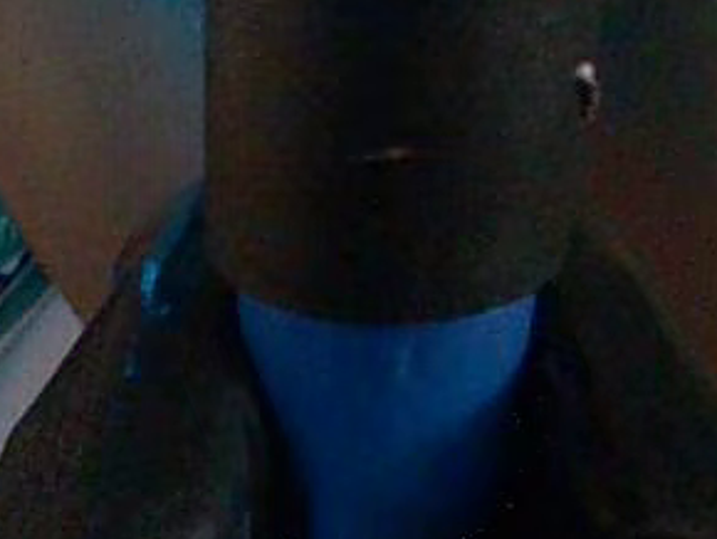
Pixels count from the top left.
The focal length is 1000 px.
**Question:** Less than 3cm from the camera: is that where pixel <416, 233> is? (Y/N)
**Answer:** N

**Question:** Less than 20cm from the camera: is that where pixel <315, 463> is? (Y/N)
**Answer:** Y

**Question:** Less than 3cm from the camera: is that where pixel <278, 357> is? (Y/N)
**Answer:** N

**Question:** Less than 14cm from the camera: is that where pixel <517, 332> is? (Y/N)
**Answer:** Y

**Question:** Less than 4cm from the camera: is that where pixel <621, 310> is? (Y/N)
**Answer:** N

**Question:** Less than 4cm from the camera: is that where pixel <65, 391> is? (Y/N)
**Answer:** N

